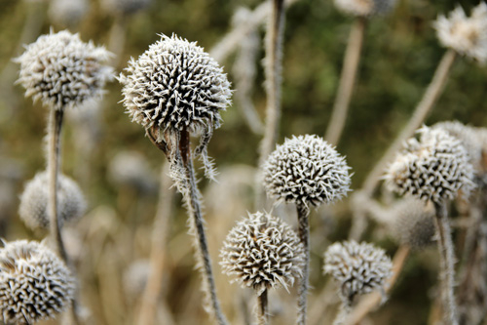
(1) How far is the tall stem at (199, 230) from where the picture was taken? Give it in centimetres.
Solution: About 24.2 centimetres.
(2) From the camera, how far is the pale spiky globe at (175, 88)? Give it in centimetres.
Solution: About 22.6 centimetres from the camera.
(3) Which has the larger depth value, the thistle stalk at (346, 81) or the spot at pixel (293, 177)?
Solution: I think the thistle stalk at (346, 81).
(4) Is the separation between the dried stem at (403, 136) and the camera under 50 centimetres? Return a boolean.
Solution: true
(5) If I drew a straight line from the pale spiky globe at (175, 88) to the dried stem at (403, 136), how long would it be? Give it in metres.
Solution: Approximately 0.138 metres.
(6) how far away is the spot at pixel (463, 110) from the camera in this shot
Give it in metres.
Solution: Somewhere near 0.450 metres.
